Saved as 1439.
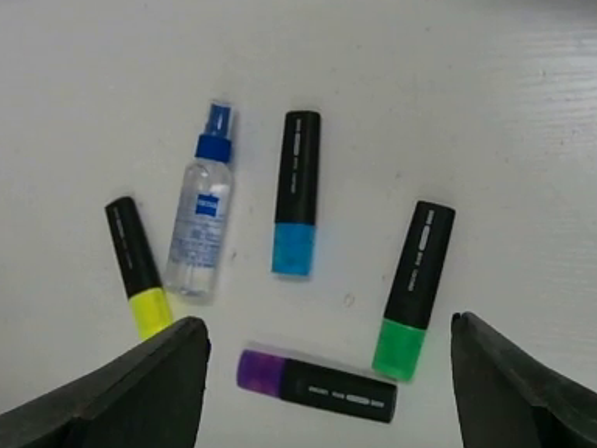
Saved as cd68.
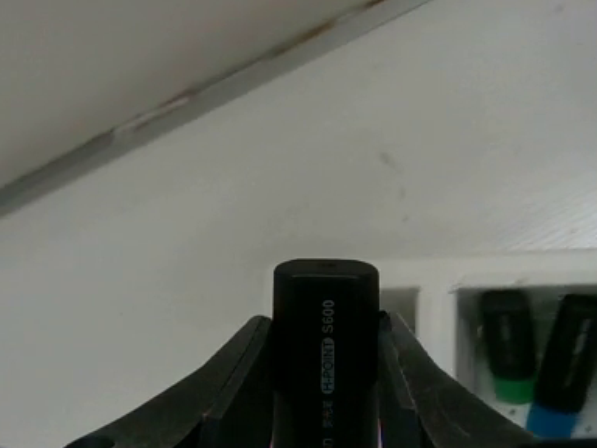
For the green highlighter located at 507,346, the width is 0.9 inches.
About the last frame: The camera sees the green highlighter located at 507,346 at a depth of 11.8 inches.
